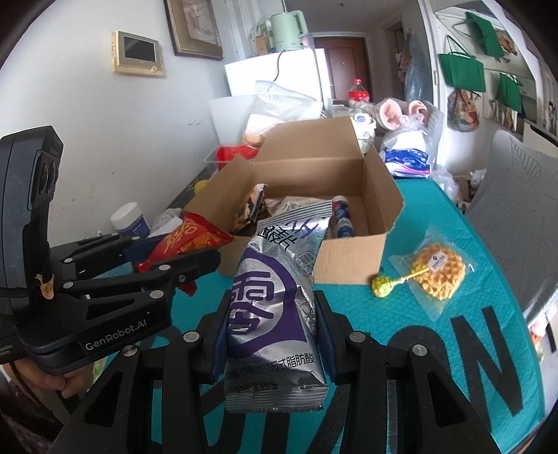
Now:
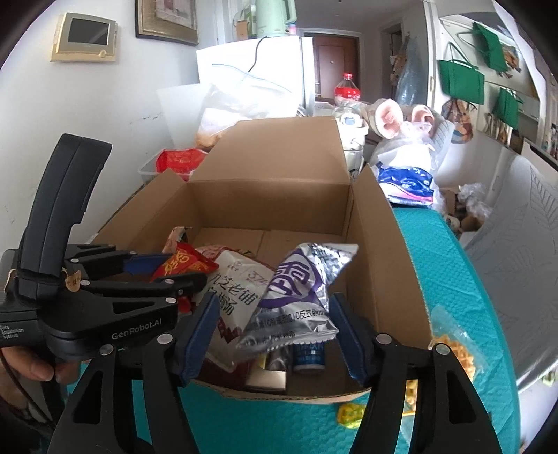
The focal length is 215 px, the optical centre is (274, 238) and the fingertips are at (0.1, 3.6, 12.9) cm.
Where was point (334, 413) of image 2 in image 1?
[369, 289]
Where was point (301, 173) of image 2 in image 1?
[331, 154]
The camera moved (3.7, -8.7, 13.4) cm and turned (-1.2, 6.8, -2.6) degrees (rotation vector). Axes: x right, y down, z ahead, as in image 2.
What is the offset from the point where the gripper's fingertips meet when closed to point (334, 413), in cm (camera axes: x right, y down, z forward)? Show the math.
In image 1: (369, 289)
Lens distortion: too large to triangulate
Estimated depth ~ 13.8 cm
Right of the camera ~ 5.3 cm
Down from the camera ~ 15.5 cm
From the fingertips = (right, down, depth) - fingertips = (5.3, 15.5, 13.8) - (0.1, 3.6, 12.9) = (5.2, 11.9, 0.9) cm
Would closing now pinch that exact spot? no
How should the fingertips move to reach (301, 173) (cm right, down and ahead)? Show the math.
In image 1: (331, 154)
Lens distortion: too large to triangulate
Estimated depth ~ 27.3 cm
Right of the camera ~ 3.6 cm
Down from the camera ~ -8.5 cm
From the fingertips = (right, down, depth) - fingertips = (3.6, -8.5, 27.3) - (0.1, 3.6, 12.9) = (3.5, -12.1, 14.4) cm
Would closing now pinch that exact spot? no
